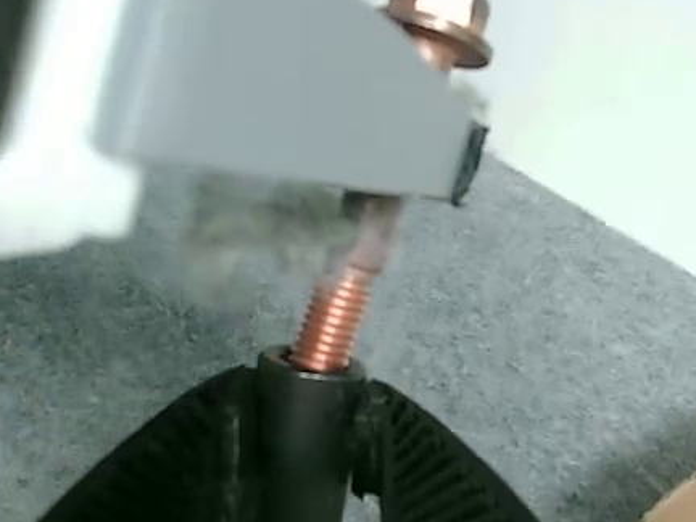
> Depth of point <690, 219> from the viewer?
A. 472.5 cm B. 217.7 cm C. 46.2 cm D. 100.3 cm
C.
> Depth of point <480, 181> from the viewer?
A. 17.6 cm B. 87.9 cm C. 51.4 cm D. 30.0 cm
C.
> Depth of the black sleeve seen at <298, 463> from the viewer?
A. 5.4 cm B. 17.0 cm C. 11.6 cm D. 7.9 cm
C.
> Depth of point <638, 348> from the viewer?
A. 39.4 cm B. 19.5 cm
A.
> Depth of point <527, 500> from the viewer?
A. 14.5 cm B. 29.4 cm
B.
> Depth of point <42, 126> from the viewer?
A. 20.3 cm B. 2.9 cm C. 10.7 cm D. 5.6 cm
D.
